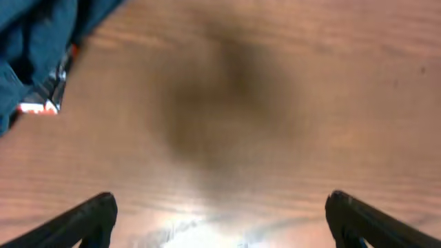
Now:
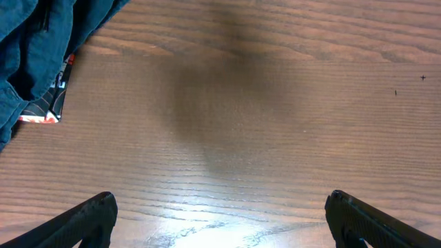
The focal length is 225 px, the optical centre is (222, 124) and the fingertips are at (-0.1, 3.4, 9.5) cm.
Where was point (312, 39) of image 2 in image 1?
[311, 32]
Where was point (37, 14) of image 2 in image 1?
[41, 4]
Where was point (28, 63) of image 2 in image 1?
[30, 50]
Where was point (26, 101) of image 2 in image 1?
[26, 87]
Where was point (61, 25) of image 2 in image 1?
[64, 14]
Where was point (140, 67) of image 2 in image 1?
[140, 59]
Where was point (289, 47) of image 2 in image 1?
[288, 40]
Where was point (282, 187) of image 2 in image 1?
[284, 180]
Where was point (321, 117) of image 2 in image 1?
[322, 108]
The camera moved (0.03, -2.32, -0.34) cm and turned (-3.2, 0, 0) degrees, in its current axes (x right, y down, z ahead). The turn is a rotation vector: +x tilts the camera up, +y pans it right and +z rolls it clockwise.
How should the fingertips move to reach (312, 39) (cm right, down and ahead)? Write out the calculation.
Same point in image 1: (311, 32)
Lens distortion: small
Corrected for the turn = (311, 32) rotated by (3.2, 0, 0) degrees = (313, 17)
Parallax in y = 17 − 39 = -22 px
Pixels from centre = 17 − 124 = -107 px
Depth = (focal length × move down − pixels from centre × move ahead) ÷ parallax = (225 × (-2.32) − (-107) × (-0.34)) ÷ (-22) = (-522 − 36.38) ÷ (-22) = -558.38 ÷ (-22) = 25.4 cm
Right of the camera ≈ 10.3 cm
Down from the camera ≈ -9.7 cm
Offset = (right, down, depth) − fingertips = (10.3, -9.7, 25.4) − (-0.1, 3.4, 9.5) = (10.4, -13.1, 15.9) cm
Would closing now pinch that exact spot? no
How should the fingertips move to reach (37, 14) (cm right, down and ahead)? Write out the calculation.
Same point in image 1: (41, 4)
Lens distortion: small
Corrected for the turn = (41, 4) rotated by (3.2, 0, 0) degrees = (35, -13)
Parallax in y = -13 − 14 = -27 px
Pixels from centre = -13 − 124 = -137 px
Depth = (focal length × move down − pixels from centre × move ahead) ÷ parallax = (225 × (-2.32) − (-137) × (-0.34)) ÷ (-27) = (-522 − 46.58) ÷ (-27) = -568.58 ÷ (-27) = 21.1 cm
Right of the camera ≈ -17.6 cm
Down from the camera ≈ -10.4 cm
Offset = (right, down, depth) − fingertips = (-17.6, -10.4, 21.1) − (-0.1, 3.4, 9.5) = (-17.5, -13.8, 11.6) cm
Would closing now pinch that exact spot? no
